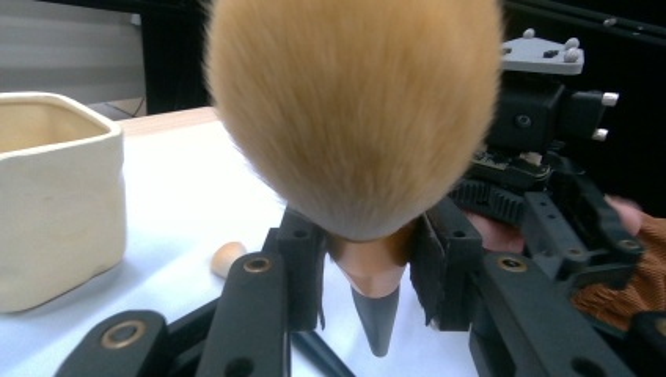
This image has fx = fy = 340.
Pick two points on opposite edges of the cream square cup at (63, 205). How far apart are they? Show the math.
Actual size ≈ 13.0 cm
Edge pixels: (63, 96), (63, 292)
Apparent size = 292 - 96 = 196 px
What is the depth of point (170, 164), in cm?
40.1
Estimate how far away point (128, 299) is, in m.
0.23
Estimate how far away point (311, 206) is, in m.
0.07
